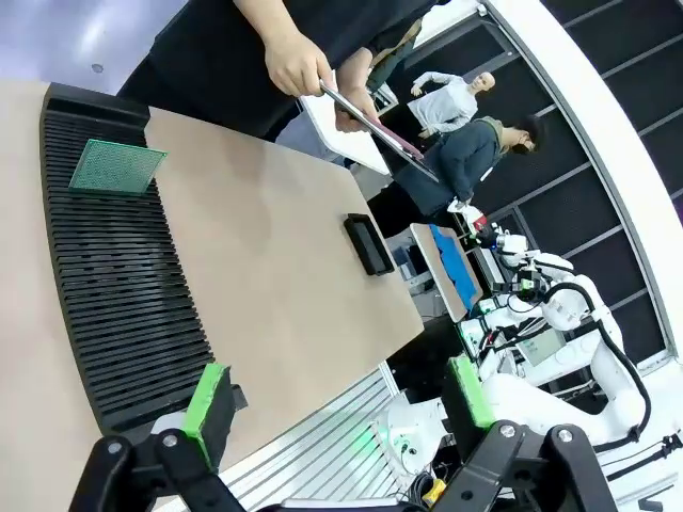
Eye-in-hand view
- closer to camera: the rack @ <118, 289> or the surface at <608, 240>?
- The rack @ <118, 289> is closer.
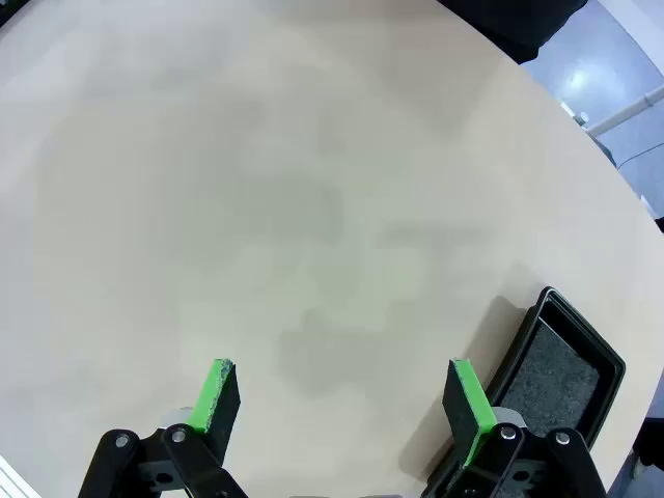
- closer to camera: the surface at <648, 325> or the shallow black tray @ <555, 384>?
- The shallow black tray @ <555, 384> is closer.
